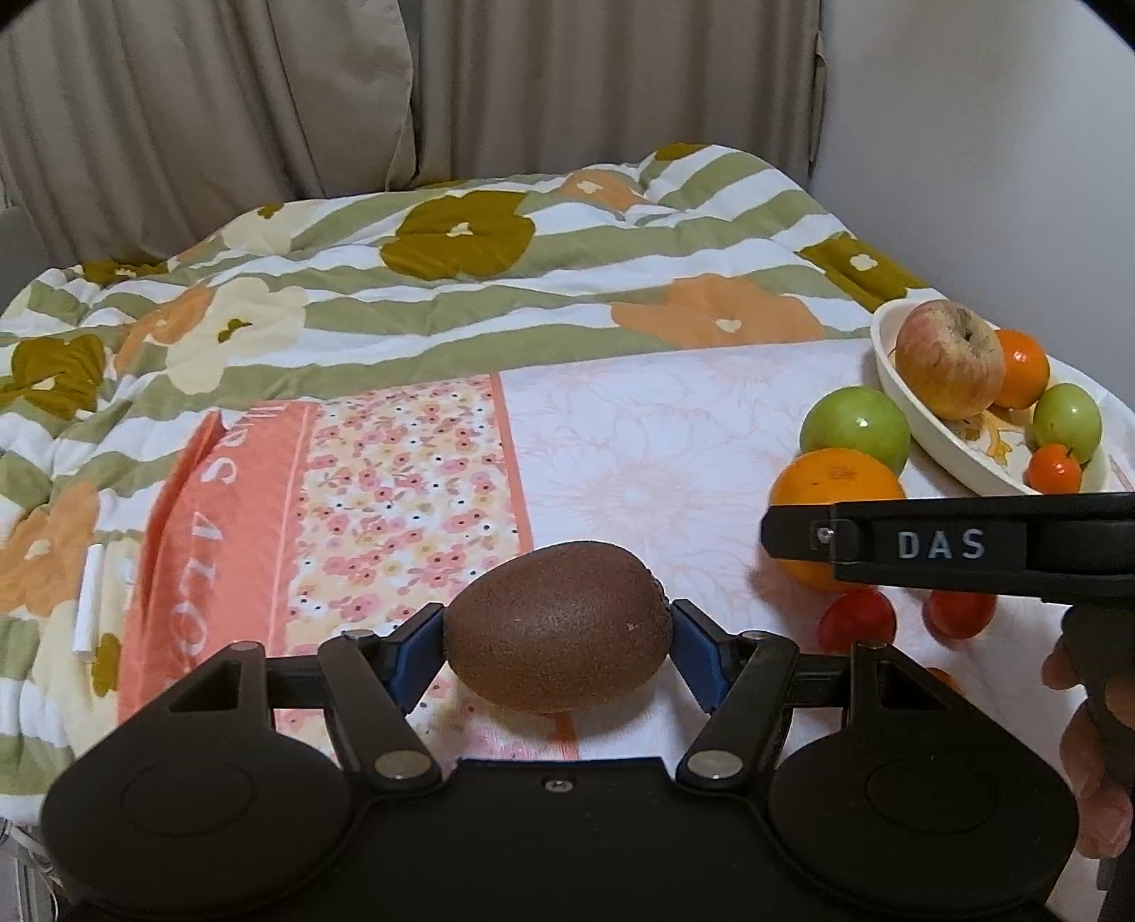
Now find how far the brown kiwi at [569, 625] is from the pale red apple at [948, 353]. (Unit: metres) About 0.250 m
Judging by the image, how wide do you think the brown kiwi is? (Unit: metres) About 0.060 m
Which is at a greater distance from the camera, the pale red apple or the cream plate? The cream plate
